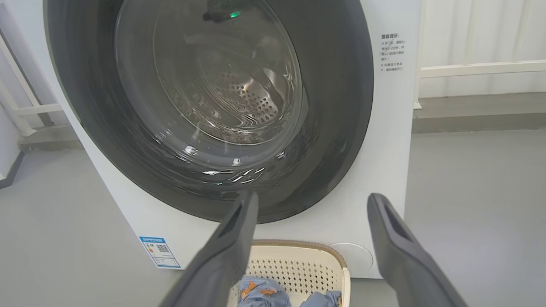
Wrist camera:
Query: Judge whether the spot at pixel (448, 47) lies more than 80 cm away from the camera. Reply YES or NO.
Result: YES
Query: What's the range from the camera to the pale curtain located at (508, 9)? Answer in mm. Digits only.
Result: 1032
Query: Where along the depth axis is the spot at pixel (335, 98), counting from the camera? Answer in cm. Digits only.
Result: 36.1
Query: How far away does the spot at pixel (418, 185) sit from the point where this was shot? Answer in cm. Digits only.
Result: 85.7
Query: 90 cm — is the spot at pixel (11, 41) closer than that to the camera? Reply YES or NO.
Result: NO
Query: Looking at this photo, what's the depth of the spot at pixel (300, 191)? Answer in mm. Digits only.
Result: 437
